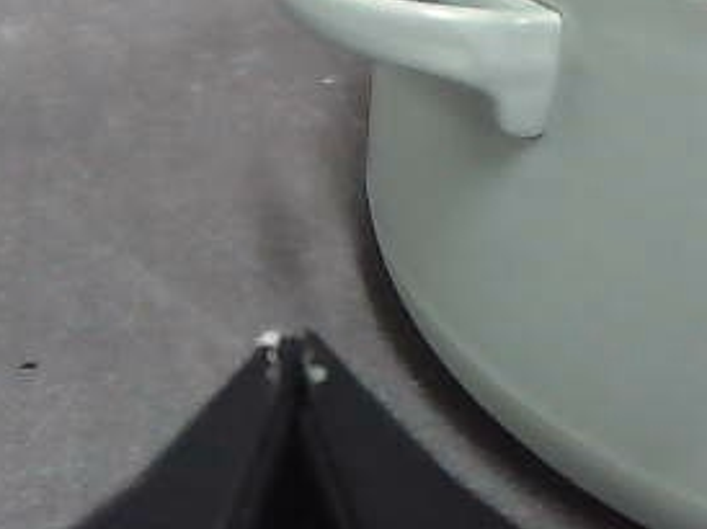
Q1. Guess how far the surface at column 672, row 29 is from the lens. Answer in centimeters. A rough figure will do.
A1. 19cm

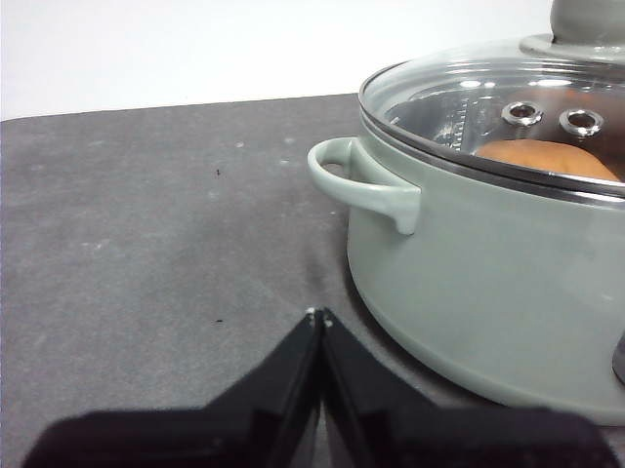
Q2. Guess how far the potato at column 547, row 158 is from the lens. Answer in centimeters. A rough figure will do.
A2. 27cm

